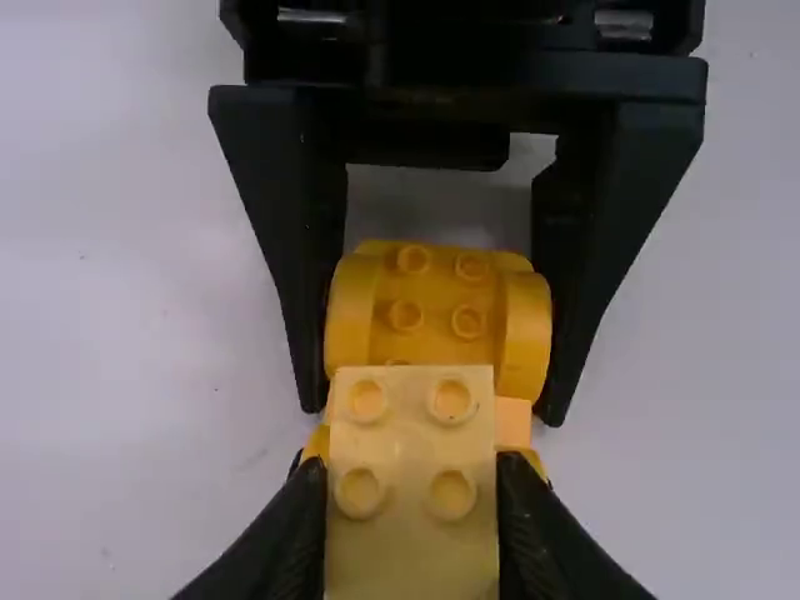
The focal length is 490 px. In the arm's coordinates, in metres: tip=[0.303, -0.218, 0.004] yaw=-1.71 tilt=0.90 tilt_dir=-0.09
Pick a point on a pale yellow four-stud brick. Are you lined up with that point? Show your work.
Pale yellow four-stud brick: pixel (410, 539)
Going straight down, the gripper lands at: (413, 481)
Offset right in the image ≈ 0.000 m
Offset up in the image ≈ -0.010 m
Image right, in the arm's axes = (cos(yaw), sin(yaw)) = (cos(-1.71), sin(-1.71)) = (-0.139, -0.990)
Image up, in the arm's axes = (-sin(yaw), cos(yaw)) = (0.990, -0.139)
Move = offset right × image right + offset up × image up = 0.000 × (-0.139, -0.990) + (-0.010) × (0.990, -0.139) = (-0.010, 0.001) m
Goal = tip + move = (0.303, -0.218) + (-0.010, 0.001) = (0.293, -0.217) m
Distance to move = √((-0.010)² + 0.001²) = 0.010 m
Lined up (within 0.02 m)? 0.010 < 0.02, so yes
